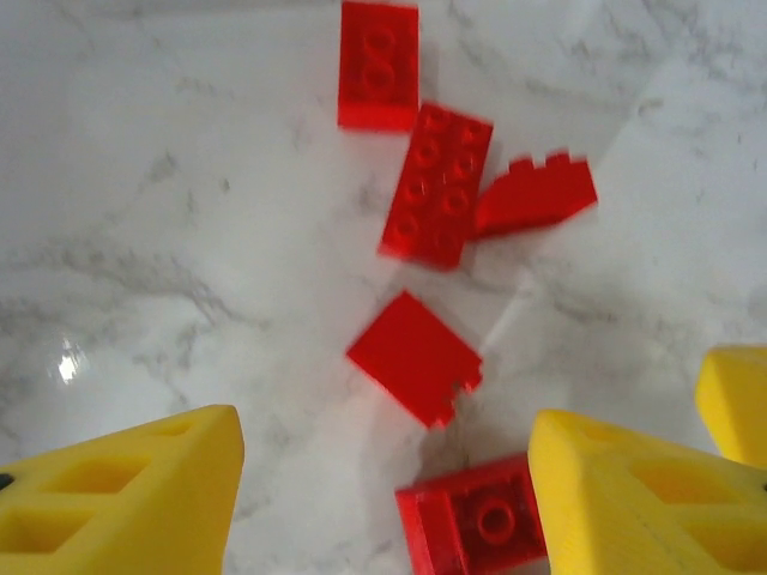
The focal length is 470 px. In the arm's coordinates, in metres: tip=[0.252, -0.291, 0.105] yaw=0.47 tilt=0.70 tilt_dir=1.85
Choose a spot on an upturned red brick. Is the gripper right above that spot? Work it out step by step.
Upturned red brick: pixel (478, 525)
Where the gripper would land: (349, 397)
Gap right in the image ≈ 0.045 m
Gap up in the image ≈ -0.042 m
Image right, in the arm's axes = (cos(yaw), sin(yaw)) = (cos(0.47), sin(0.47)) = (0.892, 0.453)
Image up, in the arm's axes = (-sin(yaw), cos(yaw)) = (-0.453, 0.892)
Move = gap right * image right + gap up * image up = 0.045 * (0.892, 0.453) + (-0.042) * (-0.453, 0.892) = (0.059, -0.017) m
Target = tip + move = (0.252, -0.291) + (0.059, -0.017) = (0.311, -0.308) m
Length of the move = sqrt(0.059^2 + (-0.017)^2) = 0.061 m
Lined up (within 0.02 m)? 0.061 >= 0.02, so no
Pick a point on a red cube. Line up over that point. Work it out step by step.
Red cube: pixel (414, 356)
Where the gripper would land: (349, 397)
Gap right in the image ≈ 0.018 m
Gap up in the image ≈ 0.016 m
Image right, in the arm's axes = (cos(yaw), sin(yaw)) = (cos(0.47), sin(0.47)) = (0.892, 0.453)
Image up, in the arm's axes = (-sin(yaw), cos(yaw)) = (-0.453, 0.892)
Move = gap right * image right + gap up * image up = 0.018 * (0.892, 0.453) + 0.016 * (-0.453, 0.892) = (0.009, 0.022) m
Target = tip + move = (0.252, -0.291) + (0.009, 0.022) = (0.261, -0.269) m
Length of the move = sqrt(0.009^2 + 0.022^2) = 0.024 m
Lined up before the move (within 0.02 m)? 0.024 >= 0.02, so no
